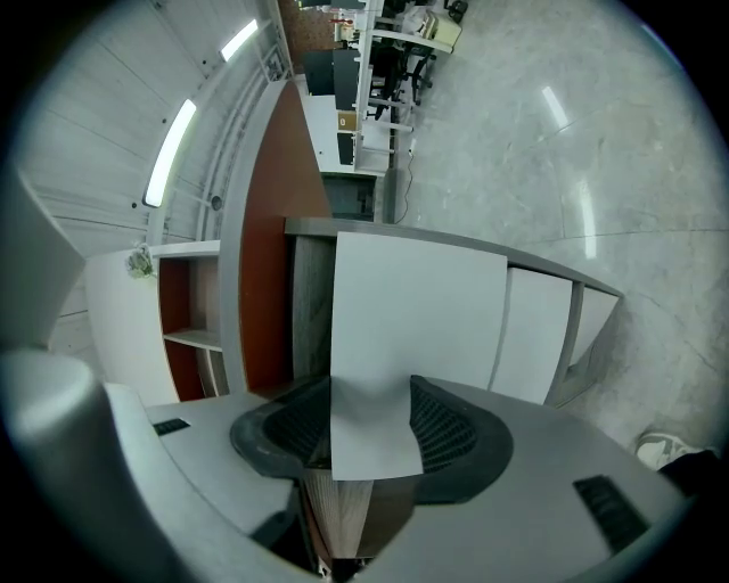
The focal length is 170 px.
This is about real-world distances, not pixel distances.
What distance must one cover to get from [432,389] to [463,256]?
0.270 feet

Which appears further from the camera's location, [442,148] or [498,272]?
[442,148]

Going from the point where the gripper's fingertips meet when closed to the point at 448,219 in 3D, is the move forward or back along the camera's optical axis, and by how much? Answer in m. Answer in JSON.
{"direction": "forward", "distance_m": 1.029}

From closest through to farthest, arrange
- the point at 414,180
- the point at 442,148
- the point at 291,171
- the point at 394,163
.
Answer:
the point at 291,171 → the point at 442,148 → the point at 414,180 → the point at 394,163

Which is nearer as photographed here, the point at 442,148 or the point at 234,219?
the point at 234,219

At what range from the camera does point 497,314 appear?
0.333ft

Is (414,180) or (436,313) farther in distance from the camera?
(414,180)

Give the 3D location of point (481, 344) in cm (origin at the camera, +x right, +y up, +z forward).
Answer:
(7.8, -3.7, 10.2)

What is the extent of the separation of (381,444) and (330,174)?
12.085 ft

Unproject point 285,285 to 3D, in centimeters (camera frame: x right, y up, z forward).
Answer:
(-5.4, 0.3, 10.6)

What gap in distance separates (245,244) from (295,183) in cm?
7.3

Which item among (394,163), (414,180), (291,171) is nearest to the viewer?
(291,171)

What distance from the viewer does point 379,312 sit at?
0.102 m

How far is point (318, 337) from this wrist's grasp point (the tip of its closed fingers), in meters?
0.034

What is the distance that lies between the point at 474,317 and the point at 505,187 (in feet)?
2.982

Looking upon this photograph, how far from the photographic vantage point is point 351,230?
0.099 metres

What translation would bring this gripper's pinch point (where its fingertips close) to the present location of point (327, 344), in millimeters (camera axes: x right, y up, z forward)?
(-22, 14, 12)

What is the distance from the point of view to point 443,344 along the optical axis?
0.102 metres

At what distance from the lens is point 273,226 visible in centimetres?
8.3

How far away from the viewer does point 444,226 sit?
117.9 centimetres

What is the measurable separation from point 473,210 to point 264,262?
3.663 feet

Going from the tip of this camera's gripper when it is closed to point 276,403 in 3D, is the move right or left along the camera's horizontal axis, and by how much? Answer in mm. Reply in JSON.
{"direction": "left", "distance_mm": 33}

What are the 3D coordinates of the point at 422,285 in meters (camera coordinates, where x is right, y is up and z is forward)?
(0.033, 0.003, 0.101)

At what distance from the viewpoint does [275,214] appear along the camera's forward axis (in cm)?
8.2

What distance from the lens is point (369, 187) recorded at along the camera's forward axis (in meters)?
3.025

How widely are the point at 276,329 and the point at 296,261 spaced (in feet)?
0.142

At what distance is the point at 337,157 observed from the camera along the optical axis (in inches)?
110.05
